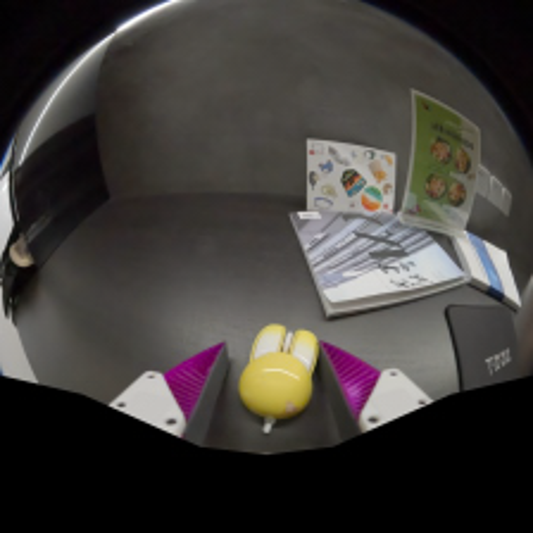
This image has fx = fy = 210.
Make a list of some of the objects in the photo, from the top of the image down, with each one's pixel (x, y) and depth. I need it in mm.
white sticker sheet: [341, 177], 383 mm
gray book: [358, 262], 282 mm
yellow computer mouse: [277, 379], 123 mm

